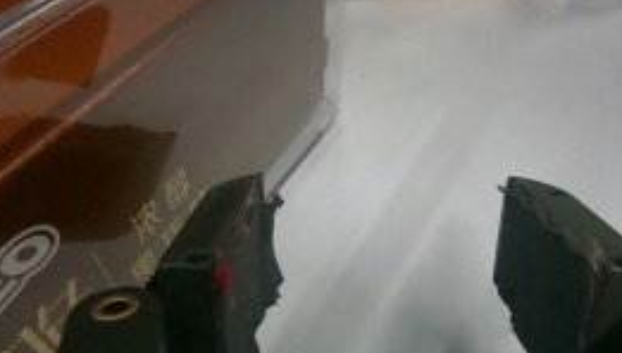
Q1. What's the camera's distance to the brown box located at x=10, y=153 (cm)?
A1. about 7.0 cm

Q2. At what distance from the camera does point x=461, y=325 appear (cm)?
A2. about 11.6 cm

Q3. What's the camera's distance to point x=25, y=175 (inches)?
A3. about 2.8 in

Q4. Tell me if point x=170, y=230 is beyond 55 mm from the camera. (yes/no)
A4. yes

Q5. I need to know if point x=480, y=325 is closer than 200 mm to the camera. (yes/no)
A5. yes

